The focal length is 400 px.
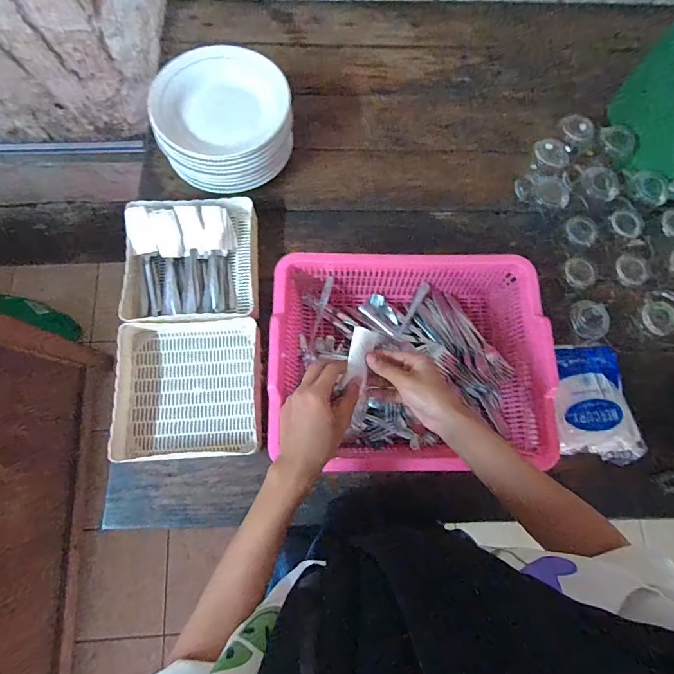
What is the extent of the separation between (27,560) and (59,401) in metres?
0.383

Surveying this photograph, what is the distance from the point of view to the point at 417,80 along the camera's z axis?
827 mm

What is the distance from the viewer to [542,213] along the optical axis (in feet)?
2.386

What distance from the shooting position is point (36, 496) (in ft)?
3.301

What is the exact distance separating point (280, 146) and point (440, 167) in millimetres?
311

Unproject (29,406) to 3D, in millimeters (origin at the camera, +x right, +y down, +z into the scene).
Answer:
(-764, 173, 999)

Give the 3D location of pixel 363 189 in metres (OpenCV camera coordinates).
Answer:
(0.050, -0.283, 0.769)

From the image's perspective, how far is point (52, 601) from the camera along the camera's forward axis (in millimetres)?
1023

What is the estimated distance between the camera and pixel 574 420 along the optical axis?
0.595m

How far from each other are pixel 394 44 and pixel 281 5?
0.270 meters

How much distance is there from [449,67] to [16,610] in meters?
1.559

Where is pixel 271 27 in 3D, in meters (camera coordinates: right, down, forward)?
(-0.140, -0.664, 0.862)

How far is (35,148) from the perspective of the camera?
4.439 feet

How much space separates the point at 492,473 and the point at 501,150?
25.22 inches

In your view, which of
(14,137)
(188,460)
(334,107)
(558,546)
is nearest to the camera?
(558,546)

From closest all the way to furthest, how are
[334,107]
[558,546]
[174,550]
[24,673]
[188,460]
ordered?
[558,546] → [188,460] → [334,107] → [24,673] → [174,550]

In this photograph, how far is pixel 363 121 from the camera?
808 millimetres

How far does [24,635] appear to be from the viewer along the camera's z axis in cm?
94.2

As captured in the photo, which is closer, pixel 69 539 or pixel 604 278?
pixel 604 278

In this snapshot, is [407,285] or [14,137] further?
[14,137]

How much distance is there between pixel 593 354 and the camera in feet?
2.067

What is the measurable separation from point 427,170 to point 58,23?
982 millimetres

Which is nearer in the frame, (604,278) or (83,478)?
(604,278)
